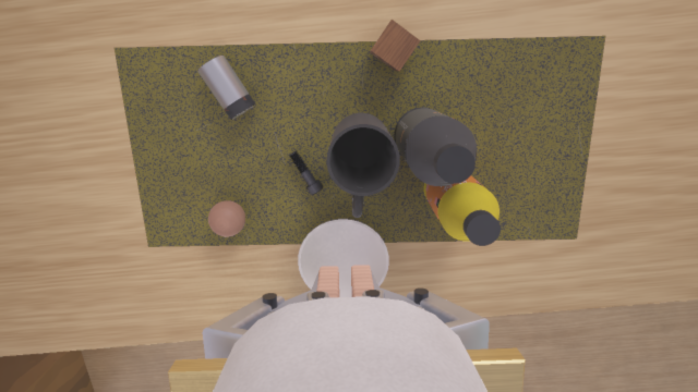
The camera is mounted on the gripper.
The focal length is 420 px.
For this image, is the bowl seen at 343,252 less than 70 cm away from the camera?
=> Yep
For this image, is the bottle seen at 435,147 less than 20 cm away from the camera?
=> Nope
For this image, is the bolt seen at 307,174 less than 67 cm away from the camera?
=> Yep
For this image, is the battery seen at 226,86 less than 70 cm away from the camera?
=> Yep
